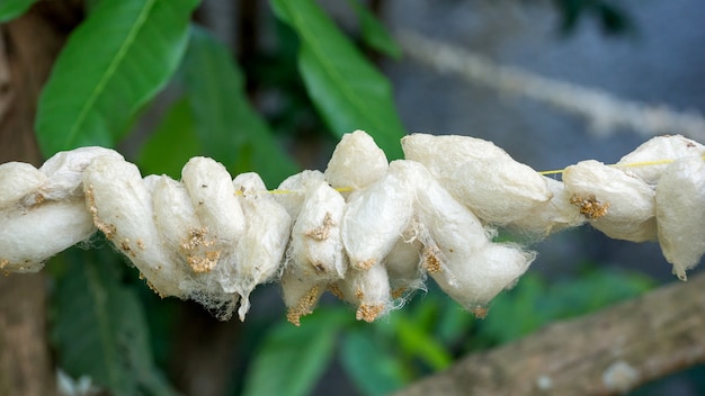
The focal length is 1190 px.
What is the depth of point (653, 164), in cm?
38.4
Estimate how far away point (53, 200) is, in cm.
38.6
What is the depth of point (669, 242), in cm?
38.2
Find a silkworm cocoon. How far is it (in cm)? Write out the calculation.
Location: (480, 174)
Edges: (403, 137), (540, 204)
Size in pixels = √((540 - 403)² + (204 - 137)²) = 153 px
Real size ≈ 4.8 cm
Distance = focal length × real size / size in pixels = 1190 × 4.8 / 153 = 37.3 cm
